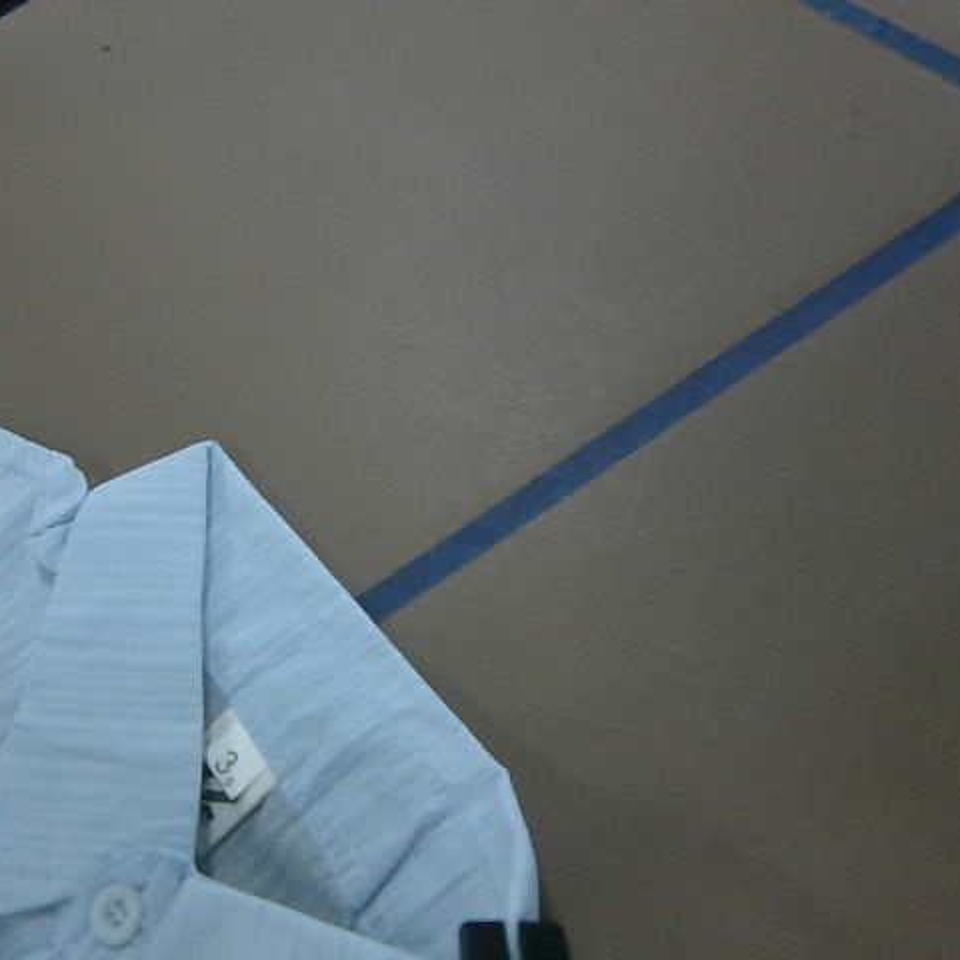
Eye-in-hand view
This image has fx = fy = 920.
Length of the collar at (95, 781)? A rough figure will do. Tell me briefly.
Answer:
Maybe 117 millimeters.
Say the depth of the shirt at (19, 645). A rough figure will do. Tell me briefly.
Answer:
Roughly 258 millimeters from the viewpoint.
